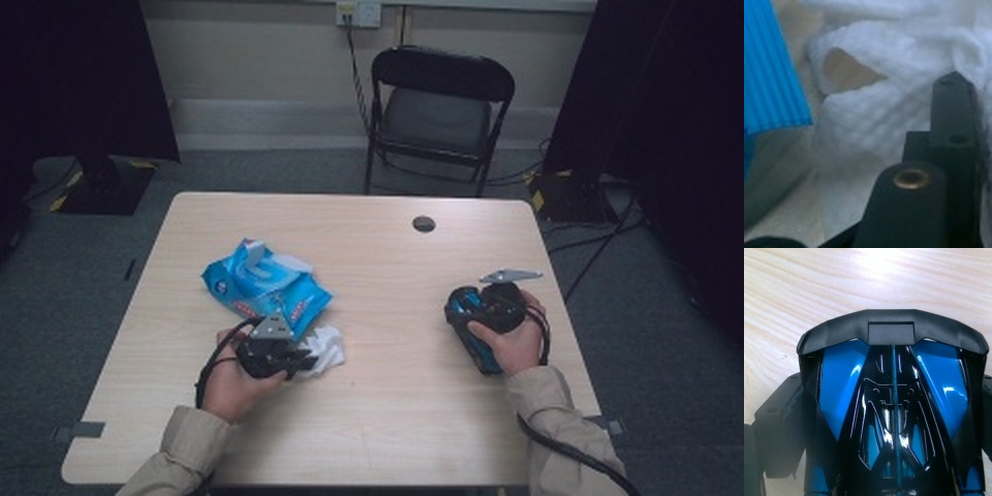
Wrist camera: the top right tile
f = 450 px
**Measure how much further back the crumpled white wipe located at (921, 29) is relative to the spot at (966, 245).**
1.0 inches

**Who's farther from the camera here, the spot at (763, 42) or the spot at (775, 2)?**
the spot at (775, 2)

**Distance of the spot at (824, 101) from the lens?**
4.0 inches

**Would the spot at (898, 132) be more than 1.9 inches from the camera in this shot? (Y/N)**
Y

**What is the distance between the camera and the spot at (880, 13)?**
4.3 inches

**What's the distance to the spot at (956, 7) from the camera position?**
3.9 inches

